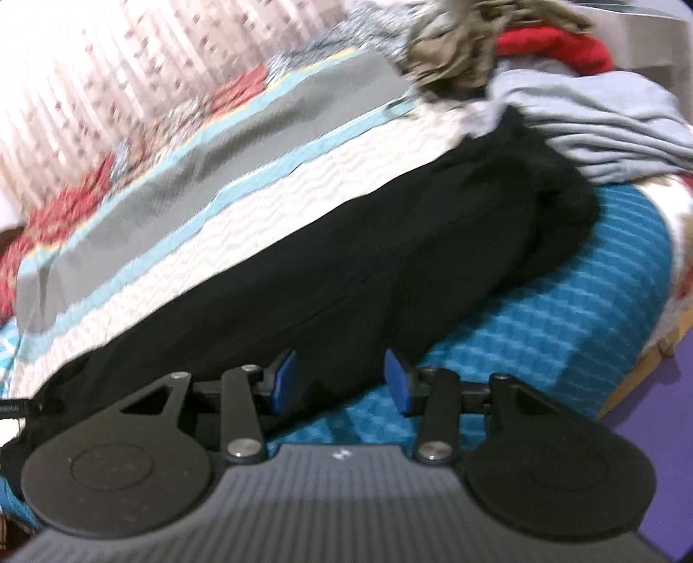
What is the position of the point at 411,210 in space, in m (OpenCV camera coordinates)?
(0.053, -0.049, 0.231)

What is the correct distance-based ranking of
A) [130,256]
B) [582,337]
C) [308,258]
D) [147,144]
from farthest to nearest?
1. [147,144]
2. [130,256]
3. [308,258]
4. [582,337]

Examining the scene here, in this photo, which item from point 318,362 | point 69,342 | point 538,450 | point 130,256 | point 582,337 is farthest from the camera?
point 130,256

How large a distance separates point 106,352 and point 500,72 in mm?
597

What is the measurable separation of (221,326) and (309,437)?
11.3 cm

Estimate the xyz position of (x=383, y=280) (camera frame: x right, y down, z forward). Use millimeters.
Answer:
(27, 2, 199)

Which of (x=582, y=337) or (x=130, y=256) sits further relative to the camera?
(x=130, y=256)

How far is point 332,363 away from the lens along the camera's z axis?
192 mm

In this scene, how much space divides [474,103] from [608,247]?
11.41 inches

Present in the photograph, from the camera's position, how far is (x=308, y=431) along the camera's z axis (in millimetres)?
182

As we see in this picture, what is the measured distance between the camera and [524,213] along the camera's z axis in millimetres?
165

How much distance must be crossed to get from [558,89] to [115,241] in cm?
91.0

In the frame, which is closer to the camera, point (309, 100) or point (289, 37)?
point (309, 100)

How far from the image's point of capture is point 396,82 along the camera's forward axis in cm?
56.8

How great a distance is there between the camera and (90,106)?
936 millimetres

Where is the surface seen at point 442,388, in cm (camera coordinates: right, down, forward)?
(2.8, 3.0, 8.2)

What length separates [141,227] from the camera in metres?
0.664

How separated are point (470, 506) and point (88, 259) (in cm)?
94.5

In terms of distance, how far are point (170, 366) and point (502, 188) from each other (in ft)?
0.960

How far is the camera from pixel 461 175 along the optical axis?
22.6 centimetres

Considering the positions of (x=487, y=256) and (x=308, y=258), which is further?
(x=308, y=258)

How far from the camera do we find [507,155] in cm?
18.0

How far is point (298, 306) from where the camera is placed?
0.219 m
